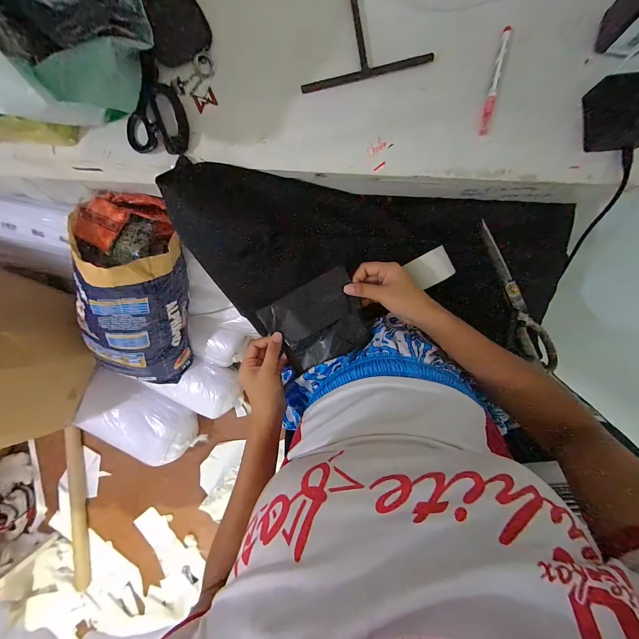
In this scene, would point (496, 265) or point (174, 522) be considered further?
point (174, 522)

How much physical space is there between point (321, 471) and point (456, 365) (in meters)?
0.25

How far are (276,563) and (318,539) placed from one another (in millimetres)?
29

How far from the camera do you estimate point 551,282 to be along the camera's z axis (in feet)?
1.48

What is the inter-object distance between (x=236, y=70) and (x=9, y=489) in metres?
2.02

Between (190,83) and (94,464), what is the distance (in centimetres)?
169.2

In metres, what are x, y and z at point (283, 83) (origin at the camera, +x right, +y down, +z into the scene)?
(-0.052, -0.337, 0.386)

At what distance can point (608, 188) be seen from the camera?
1.225 feet

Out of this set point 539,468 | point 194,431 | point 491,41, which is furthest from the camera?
point 194,431

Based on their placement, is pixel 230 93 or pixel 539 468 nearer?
pixel 539 468

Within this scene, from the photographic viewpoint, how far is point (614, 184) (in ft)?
1.20

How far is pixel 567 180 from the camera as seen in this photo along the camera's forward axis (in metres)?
0.38

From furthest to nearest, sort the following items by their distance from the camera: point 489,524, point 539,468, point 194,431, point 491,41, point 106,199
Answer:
point 194,431, point 106,199, point 491,41, point 539,468, point 489,524

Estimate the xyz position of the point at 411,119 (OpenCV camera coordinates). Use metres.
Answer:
(0.127, -0.276, 0.371)

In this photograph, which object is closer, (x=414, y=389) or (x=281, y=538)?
(x=281, y=538)

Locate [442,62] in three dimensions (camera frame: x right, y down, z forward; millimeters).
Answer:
(166, -348, 365)

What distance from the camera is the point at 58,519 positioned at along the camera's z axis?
135.5cm

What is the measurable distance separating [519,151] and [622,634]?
47.5cm

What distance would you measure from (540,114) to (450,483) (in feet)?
1.58

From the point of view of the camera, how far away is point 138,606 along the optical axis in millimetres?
1337

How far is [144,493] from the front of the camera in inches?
52.87

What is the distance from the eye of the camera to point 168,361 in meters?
1.00

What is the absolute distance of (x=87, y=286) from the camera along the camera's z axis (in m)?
0.67
